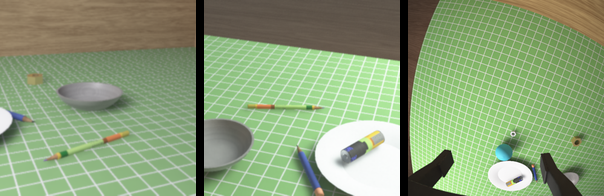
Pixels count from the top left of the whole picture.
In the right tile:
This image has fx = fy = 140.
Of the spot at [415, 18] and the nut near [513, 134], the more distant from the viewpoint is the spot at [415, 18].
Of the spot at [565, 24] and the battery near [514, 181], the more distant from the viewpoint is the battery near [514, 181].
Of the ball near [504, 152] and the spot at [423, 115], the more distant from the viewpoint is the spot at [423, 115].
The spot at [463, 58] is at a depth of 398 millimetres.
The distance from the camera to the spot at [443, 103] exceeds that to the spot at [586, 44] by 90 millimetres.
